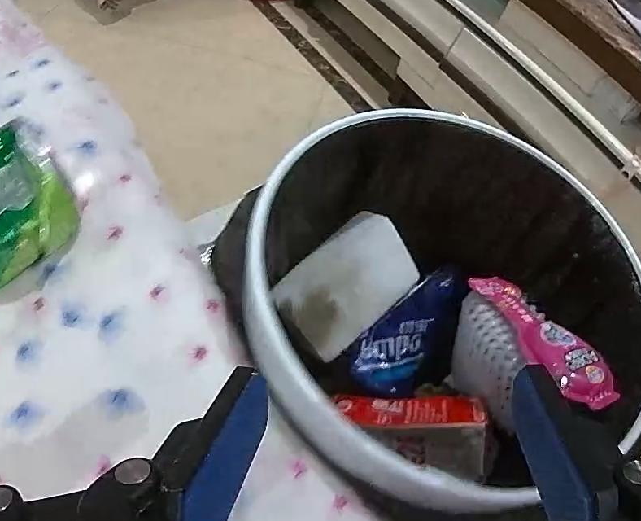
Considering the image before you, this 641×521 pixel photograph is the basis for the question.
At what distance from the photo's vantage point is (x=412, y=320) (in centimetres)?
30.6

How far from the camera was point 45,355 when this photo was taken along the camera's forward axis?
0.577 feet

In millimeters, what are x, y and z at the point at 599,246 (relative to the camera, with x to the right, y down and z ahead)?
(154, -7, 248)

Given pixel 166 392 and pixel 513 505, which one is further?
pixel 166 392

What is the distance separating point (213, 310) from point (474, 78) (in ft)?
2.770

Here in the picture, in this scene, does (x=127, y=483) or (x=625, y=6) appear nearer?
(x=127, y=483)

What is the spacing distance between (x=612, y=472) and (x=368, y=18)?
1165 mm

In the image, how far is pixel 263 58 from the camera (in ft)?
3.685

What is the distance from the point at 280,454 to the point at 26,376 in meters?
0.104

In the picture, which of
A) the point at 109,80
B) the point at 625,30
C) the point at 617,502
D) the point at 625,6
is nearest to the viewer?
the point at 617,502

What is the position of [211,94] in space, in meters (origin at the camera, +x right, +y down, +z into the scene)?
(-0.237, -0.349, 1.014)

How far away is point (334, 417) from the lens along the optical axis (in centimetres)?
15.7

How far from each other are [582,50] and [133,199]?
30.38 inches

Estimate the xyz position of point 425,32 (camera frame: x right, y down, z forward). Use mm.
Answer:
(207, -468, 943)

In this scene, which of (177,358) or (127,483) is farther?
(177,358)

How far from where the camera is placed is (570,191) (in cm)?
25.8

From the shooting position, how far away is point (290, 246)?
258mm

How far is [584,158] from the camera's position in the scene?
0.752m

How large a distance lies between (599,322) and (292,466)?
182 mm

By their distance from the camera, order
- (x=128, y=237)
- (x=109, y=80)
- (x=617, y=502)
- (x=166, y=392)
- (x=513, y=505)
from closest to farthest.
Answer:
(x=617, y=502) < (x=513, y=505) < (x=166, y=392) < (x=128, y=237) < (x=109, y=80)

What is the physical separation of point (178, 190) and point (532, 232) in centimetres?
69.6

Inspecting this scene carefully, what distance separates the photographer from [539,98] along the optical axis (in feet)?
2.575

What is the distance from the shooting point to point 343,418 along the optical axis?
15.7cm
